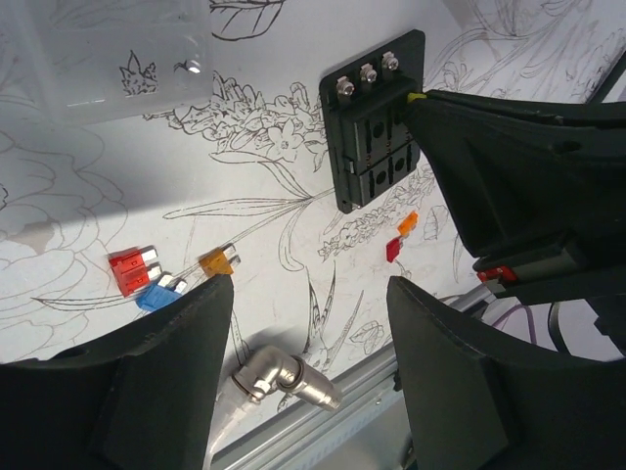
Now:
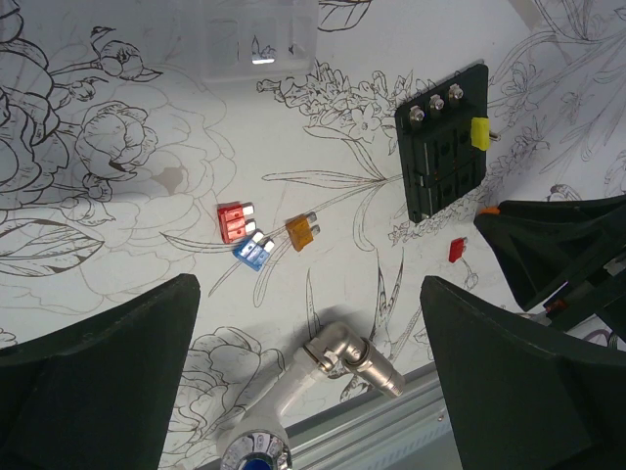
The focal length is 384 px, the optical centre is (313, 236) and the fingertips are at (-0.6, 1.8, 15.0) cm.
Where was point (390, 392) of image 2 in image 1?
[328, 406]
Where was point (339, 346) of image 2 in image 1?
[271, 372]
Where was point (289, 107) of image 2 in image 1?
[188, 133]
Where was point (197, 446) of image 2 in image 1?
out of view
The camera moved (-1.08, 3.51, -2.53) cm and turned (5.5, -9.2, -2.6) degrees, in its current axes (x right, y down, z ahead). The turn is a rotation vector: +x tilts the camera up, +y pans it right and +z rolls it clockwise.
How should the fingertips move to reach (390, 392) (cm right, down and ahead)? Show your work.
Same point in image 1: (328, 406)
Lens distortion: small
With the camera's turn undone = (328, 406) rotated by (-5.5, 9.2, 2.6) degrees = (384, 458)
Disparity in y = 458 - 392 = 66 px
Pixels from centre = 458 - 236 = 222 px
Depth = (focal length * move down - pixels from centre * move ahead) / disparity = (384 * 3.51 - 222 * (-2.53)) / 66 = (1347.84 - (-561.66)) / 66 = 1909.5 / 66 = 28.9 cm
Right of the camera = (x - centre x) * depth / focal length = (390 - 313) * 28.9 / 384 = 5.8 cm
Down from the camera = (y - centre y) * depth / focal length = (392 - 236) * 28.9 / 384 = 11.7 cm
Offset = (right, down, depth) - fingertips = (5.8, 11.7, 28.9) - (-0.6, 1.8, 15.0) = (6.4, 9.9, 13.9) cm
Is that point where the fingertips would close? no
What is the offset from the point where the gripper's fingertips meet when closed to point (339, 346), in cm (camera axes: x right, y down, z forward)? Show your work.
Same point in image 1: (271, 372)
Lens distortion: small
With the camera's turn undone = (271, 372) rotated by (-5.5, 9.2, 2.6) degrees = (325, 413)
Disparity in y = 413 - 346 = 67 px
Pixels from centre = 413 - 236 = 177 px
Depth = (focal length * move down - pixels from centre * move ahead) / disparity = (384 * 3.51 - 177 * (-2.53)) / 67 = (1347.84 - (-447.81)) / 67 = 1795.65 / 67 = 26.8 cm
Right of the camera = (x - centre x) * depth / focal length = (339 - 313) * 26.8 / 384 = 1.8 cm
Down from the camera = (y - centre y) * depth / focal length = (346 - 236) * 26.8 / 384 = 7.7 cm
Offset = (right, down, depth) - fingertips = (1.8, 7.7, 26.8) - (-0.6, 1.8, 15.0) = (2.4, 5.9, 11.8) cm
Is that point where the fingertips would close? no
